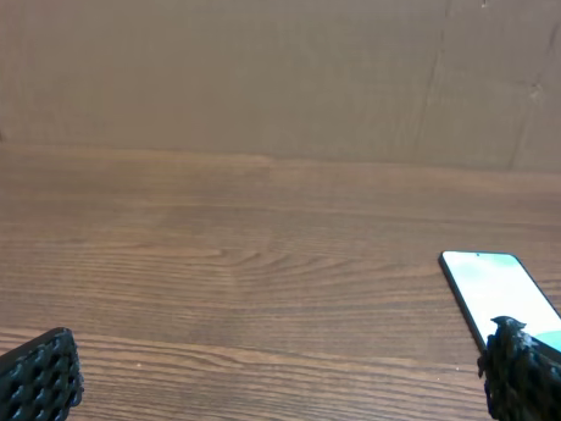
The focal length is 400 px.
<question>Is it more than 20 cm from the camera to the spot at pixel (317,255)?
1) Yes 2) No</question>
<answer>1)</answer>
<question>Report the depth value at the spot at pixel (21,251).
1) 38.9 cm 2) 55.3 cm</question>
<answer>1)</answer>
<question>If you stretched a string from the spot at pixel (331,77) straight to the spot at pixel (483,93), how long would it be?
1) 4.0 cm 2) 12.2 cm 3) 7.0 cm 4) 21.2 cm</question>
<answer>4)</answer>
